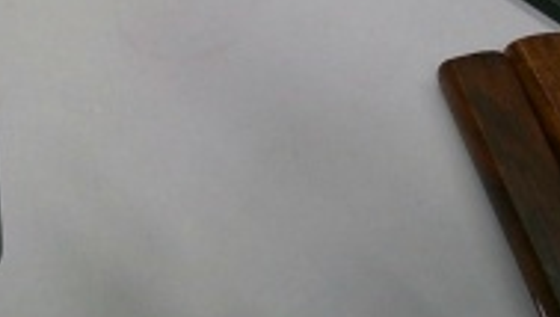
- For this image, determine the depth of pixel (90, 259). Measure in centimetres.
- 13.5cm
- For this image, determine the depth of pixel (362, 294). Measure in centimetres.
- 13.0cm
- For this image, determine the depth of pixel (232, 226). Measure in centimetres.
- 13.9cm
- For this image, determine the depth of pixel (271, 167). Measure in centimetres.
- 14.6cm
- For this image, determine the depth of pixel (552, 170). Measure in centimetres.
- 13.4cm
